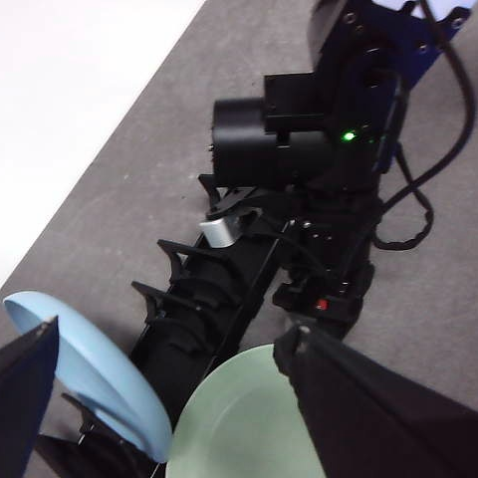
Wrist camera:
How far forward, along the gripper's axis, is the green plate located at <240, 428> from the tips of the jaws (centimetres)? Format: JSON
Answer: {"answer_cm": 22.2}
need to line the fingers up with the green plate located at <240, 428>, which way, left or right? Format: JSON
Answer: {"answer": "right"}
